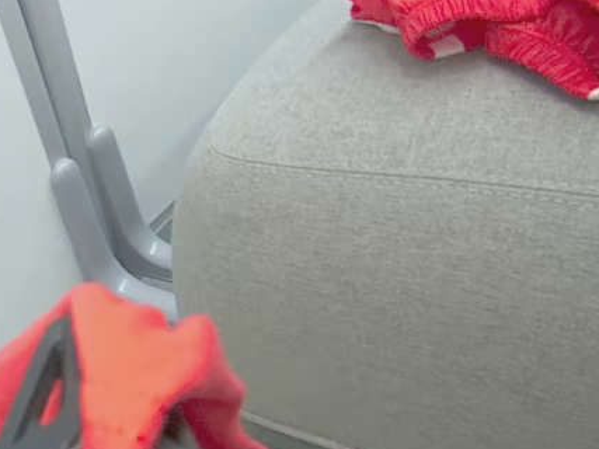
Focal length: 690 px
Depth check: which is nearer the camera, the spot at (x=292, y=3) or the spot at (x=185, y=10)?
spot at (x=185, y=10)
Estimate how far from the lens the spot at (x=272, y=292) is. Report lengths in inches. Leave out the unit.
19.2
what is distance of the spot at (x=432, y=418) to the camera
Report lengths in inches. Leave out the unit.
18.8
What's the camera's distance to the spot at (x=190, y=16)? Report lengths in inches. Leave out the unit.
34.4
